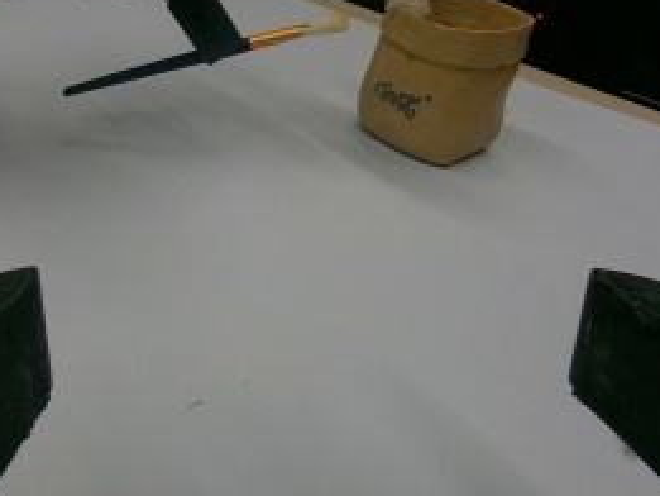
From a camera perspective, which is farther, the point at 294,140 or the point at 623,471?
the point at 294,140

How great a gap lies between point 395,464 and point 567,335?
9.7cm

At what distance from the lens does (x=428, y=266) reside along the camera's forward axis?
9.84 inches

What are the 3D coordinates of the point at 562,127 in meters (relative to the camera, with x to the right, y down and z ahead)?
(0.153, -0.080, 0.388)

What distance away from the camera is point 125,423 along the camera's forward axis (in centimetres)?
16.6

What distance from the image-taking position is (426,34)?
0.946ft

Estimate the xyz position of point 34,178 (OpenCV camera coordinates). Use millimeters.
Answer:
(-152, -36, 266)

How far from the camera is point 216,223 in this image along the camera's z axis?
0.836 ft

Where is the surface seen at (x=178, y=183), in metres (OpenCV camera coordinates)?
(-0.079, -0.033, 0.278)

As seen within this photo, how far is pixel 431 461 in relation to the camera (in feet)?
0.57

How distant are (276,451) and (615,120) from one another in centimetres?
35.7

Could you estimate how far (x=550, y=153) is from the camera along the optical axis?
355 millimetres

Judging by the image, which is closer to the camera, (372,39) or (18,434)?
(18,434)

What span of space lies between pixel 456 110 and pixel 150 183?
0.547ft

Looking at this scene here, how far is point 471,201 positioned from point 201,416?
188mm

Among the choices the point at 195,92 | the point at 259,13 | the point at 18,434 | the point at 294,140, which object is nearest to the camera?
the point at 18,434

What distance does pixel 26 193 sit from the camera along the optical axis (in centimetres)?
25.5

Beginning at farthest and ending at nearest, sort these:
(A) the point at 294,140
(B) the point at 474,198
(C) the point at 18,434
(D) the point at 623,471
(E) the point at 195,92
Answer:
(E) the point at 195,92 > (A) the point at 294,140 > (B) the point at 474,198 > (D) the point at 623,471 > (C) the point at 18,434

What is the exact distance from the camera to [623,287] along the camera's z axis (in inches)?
3.49

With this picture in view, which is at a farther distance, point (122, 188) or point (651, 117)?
point (651, 117)

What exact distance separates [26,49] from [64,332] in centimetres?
31.0

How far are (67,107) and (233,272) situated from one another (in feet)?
0.63

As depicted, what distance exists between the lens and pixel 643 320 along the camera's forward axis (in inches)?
3.30
